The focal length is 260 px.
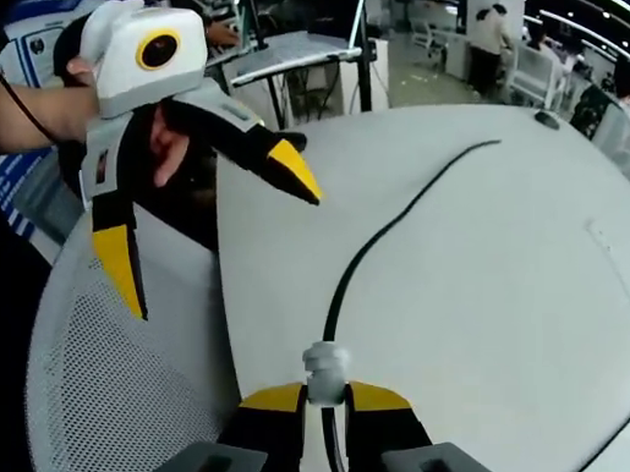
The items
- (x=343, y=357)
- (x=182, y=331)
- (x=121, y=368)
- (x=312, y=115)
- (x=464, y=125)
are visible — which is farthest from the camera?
(x=312, y=115)

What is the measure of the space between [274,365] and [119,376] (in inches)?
5.73

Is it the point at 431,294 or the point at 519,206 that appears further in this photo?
the point at 519,206

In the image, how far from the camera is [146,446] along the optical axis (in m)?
0.12

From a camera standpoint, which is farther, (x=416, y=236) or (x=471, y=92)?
(x=471, y=92)

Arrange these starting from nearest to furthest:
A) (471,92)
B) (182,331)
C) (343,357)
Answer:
(343,357)
(182,331)
(471,92)

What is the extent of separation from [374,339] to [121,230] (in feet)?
0.71

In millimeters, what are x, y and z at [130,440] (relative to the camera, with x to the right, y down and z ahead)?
(-149, 158, 115)

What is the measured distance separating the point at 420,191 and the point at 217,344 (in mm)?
325

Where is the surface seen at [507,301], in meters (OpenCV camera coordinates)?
(0.211, 0.067, 0.220)

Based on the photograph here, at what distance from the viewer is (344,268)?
276mm

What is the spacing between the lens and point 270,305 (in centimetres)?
25.8

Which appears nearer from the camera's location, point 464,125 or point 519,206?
point 519,206

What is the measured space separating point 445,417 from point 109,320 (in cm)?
30.7

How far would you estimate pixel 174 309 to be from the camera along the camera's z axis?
0.24 m

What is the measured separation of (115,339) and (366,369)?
0.741ft

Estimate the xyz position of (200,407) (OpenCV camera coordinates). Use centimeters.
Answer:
(-11.1, 16.1, 18.8)

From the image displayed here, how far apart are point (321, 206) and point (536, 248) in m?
0.31

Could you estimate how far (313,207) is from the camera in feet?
1.13

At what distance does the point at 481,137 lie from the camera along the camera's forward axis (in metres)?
0.44

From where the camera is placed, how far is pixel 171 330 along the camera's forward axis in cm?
22.0

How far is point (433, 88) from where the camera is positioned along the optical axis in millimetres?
2535

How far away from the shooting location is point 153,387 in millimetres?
167
